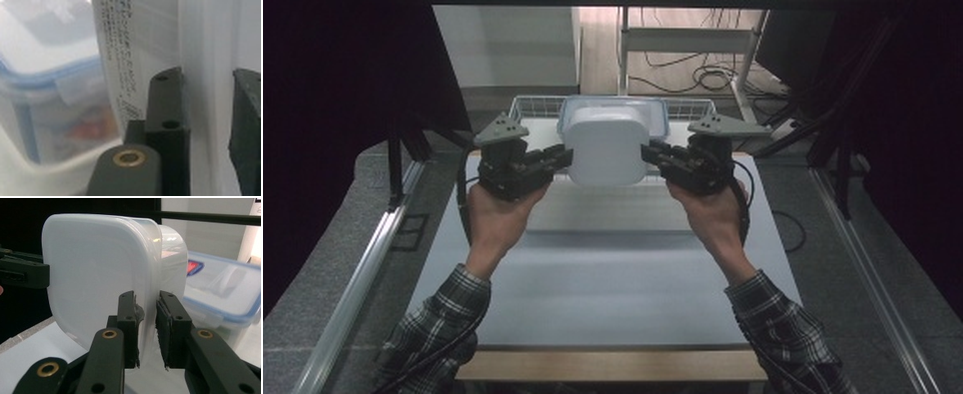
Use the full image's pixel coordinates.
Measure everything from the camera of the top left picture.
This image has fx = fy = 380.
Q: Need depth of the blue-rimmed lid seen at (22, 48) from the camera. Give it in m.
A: 0.195m
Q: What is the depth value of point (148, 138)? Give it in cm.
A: 8.3cm
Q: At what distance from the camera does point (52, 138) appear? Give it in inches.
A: 8.1in
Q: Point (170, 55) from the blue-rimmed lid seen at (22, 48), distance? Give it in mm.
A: 86mm
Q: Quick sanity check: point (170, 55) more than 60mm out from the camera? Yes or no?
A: yes
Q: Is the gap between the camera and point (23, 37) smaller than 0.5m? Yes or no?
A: yes
